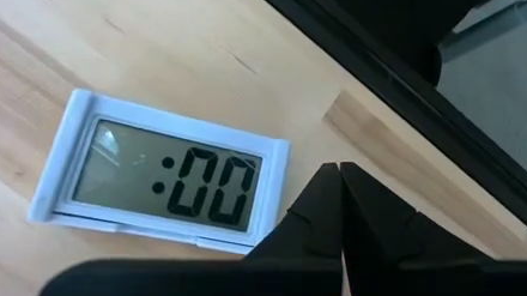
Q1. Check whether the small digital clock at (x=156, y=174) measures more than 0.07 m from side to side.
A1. no

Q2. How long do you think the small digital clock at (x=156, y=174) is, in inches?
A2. 2.4 in

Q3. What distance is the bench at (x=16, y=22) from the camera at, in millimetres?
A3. 113 mm

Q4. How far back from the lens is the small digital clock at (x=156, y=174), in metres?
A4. 0.103 m

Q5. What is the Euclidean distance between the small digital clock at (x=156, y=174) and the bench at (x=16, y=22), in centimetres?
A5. 6.3 cm

